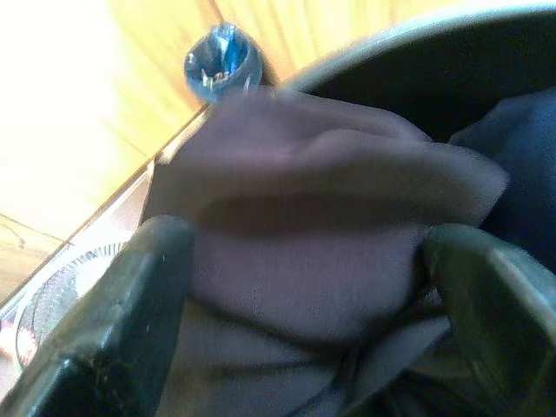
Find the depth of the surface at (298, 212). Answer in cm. 10.1 centimetres
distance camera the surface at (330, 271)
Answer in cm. 10.1 centimetres
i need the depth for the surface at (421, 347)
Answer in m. 0.103 metres
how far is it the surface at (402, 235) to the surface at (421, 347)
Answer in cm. 3.4 centimetres
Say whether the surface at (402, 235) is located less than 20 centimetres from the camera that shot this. yes
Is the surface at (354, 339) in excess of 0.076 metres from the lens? yes
